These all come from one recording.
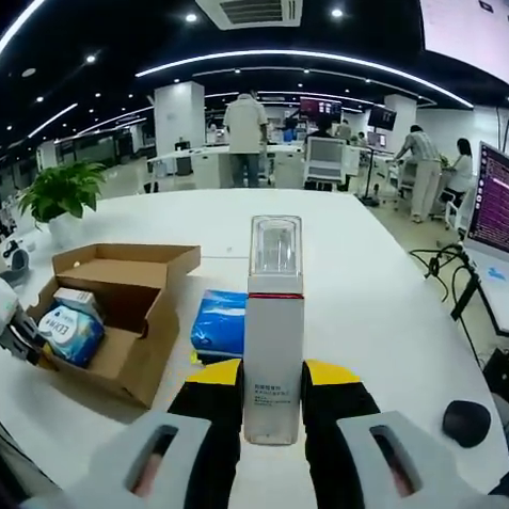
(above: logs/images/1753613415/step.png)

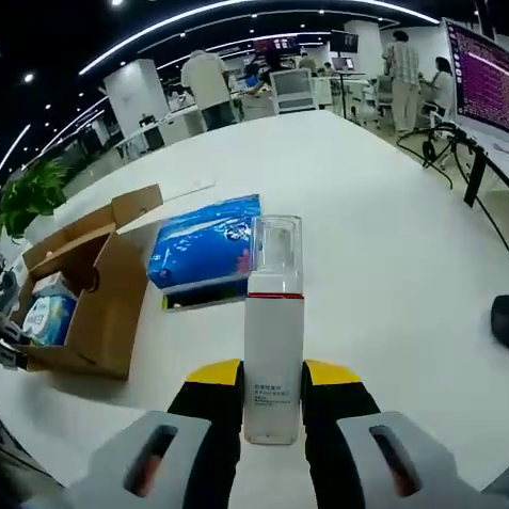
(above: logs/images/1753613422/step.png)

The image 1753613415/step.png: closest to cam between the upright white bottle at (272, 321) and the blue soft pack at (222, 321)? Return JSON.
{"estimate": "upright white bottle"}

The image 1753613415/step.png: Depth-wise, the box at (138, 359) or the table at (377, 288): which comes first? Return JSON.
{"estimate": "box"}

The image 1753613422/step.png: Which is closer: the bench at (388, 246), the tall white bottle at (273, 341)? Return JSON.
{"estimate": "tall white bottle"}

